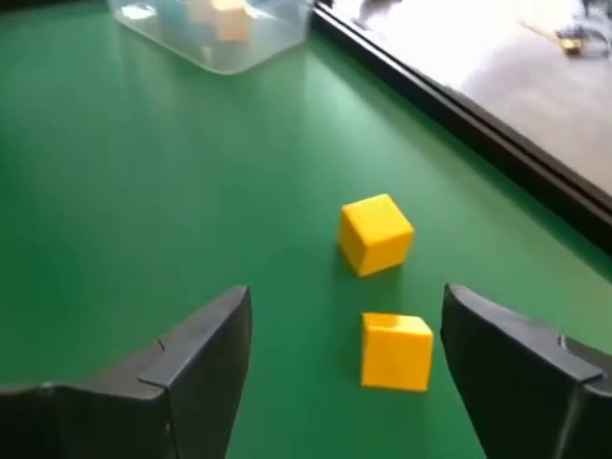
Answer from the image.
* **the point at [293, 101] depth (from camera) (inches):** 13.8
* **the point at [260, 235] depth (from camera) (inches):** 10.0
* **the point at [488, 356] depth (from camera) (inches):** 3.1
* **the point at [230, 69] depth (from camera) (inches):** 14.5
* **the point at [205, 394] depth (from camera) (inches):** 2.8
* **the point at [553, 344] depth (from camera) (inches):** 2.7
